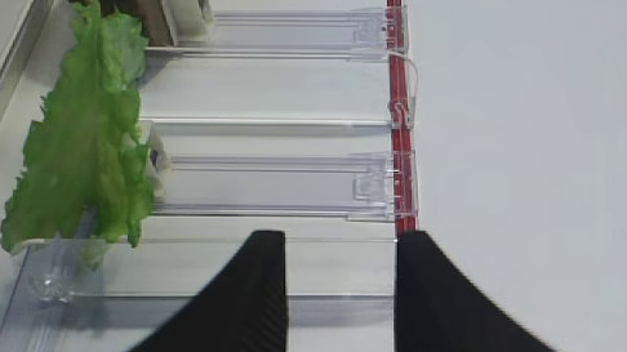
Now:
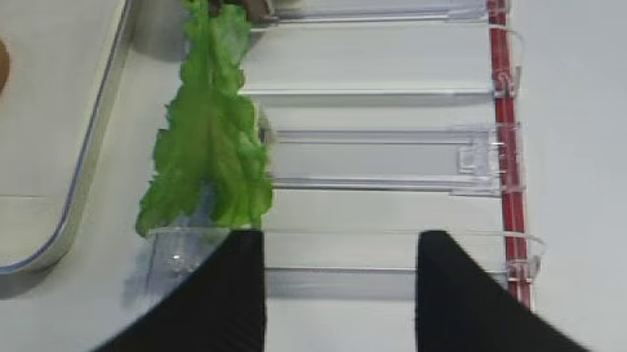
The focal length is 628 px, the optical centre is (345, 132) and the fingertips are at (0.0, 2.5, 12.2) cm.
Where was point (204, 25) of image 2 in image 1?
[94, 25]
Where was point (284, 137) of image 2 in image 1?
[178, 163]
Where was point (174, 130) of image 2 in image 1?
[50, 124]
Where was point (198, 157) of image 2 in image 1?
[79, 173]
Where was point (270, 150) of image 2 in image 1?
[162, 175]
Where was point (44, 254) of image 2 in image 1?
out of view
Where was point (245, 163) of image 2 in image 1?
[126, 163]
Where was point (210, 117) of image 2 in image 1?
[96, 128]
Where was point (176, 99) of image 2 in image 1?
[54, 91]
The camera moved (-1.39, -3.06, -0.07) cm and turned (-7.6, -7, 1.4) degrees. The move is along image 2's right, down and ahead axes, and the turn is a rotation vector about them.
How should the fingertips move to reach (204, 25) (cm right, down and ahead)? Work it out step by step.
Same point in image 1: (94, 25)
Lens distortion: small
Corrected for the turn = (94, 25) rotated by (7.6, 7, -1.4) degrees = (170, -52)
Disparity in y = -52 - 25 = -77 px
Pixels from centre = -52 - 132 = -184 px
Depth = (focal length * move down - pixels from centre * move ahead) / disparity = (628 * (-3.06) - (-184) * (-0.07)) / (-77) = (-1921.68 - 12.88) / (-77) = -1934.56 / (-77) = 25.1 cm
Right of the camera = (x - centre x) * depth / focal length = (204 - 345) * 25.1 / 628 = -5.6 cm
Down from the camera = (y - centre y) * depth / focal length = (25 - 132) * 25.1 / 628 = -4.3 cm
Offset = (right, down, depth) - fingertips = (-5.6, -4.3, 25.1) - (0.0, 2.5, 12.2) = (-5.6, -6.8, 12.9) cm
Is that point where the fingertips would close? no
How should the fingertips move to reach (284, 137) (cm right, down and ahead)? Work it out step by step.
Same point in image 1: (178, 163)
Lens distortion: small
Corrected for the turn = (178, 163) rotated by (7.6, 7, -1.4) degrees = (258, 83)
Disparity in y = 83 - 137 = -54 px
Pixels from centre = 83 - 132 = -49 px
Depth = (focal length * move down - pixels from centre * move ahead) / disparity = (628 * (-3.06) - (-49) * (-0.07)) / (-54) = (-1921.68 - 3.43) / (-54) = -1925.11 / (-54) = 35.7 cm
Right of the camera = (x - centre x) * depth / focal length = (284 - 345) * 35.7 / 628 = -3.5 cm
Down from the camera = (y - centre y) * depth / focal length = (137 - 132) * 35.7 / 628 = 0.3 cm
Offset = (right, down, depth) - fingertips = (-3.5, 0.3, 35.7) - (0.0, 2.5, 12.2) = (-3.5, -2.2, 23.5) cm
Is that point where the fingertips would close? no
